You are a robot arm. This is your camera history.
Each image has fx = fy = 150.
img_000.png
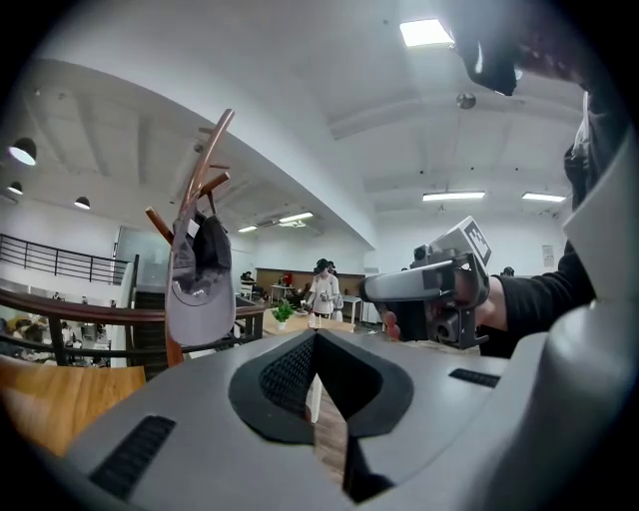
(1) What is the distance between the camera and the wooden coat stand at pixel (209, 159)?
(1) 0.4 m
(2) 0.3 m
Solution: (2)
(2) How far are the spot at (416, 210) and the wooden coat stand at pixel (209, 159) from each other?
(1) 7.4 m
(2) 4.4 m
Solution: (2)
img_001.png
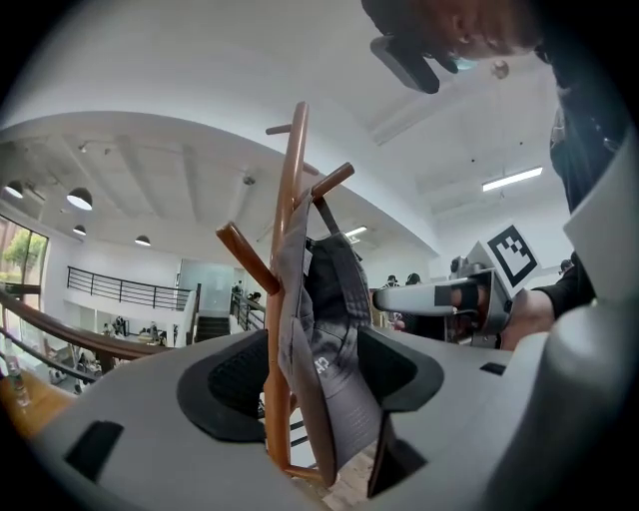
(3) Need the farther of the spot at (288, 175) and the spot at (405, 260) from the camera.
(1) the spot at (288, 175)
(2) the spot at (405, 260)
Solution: (2)
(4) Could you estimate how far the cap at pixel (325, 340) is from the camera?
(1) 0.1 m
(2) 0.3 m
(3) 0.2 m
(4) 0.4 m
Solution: (3)
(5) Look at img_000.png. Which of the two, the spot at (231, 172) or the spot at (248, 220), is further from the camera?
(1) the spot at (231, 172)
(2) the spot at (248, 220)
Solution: (2)
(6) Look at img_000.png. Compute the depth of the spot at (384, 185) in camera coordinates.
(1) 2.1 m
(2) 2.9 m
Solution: (2)
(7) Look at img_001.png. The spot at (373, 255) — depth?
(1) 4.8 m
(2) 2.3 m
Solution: (1)
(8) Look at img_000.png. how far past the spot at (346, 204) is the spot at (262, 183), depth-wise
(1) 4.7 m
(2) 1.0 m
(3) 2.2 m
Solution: (2)
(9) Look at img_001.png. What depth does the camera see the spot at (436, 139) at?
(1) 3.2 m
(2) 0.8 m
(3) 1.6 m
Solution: (3)
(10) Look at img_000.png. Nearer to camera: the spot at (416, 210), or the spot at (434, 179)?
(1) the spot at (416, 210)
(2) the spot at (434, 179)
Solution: (2)
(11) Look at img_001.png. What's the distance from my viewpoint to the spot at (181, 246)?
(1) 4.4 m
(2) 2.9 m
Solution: (1)
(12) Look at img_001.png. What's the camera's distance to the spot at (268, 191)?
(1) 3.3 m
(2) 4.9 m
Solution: (1)
